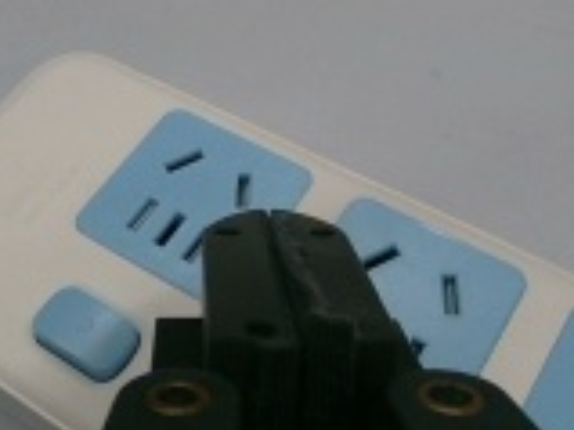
The depth at the power strip near <471, 312> is 134mm.
Seen from the camera, the point at <279, 373> lies at a depth of 77mm.
Of the point at <203, 63> and the blue switch near <88, 334>, the more remote from the camera is the point at <203, 63>.
The z-distance from the camera to the point at <37, 117> is 160mm.
The actual distance between the blue switch near <88, 334> and the power strip near <471, 312> is close to 65mm.
The point at <279, 373> and the point at <203, 63> are 143mm apart.
The camera is separated from the point at <185, 99> by 162mm.
The camera's distance to the point at <416, 319> is greater than its distance to the point at <341, 355> by 55mm.
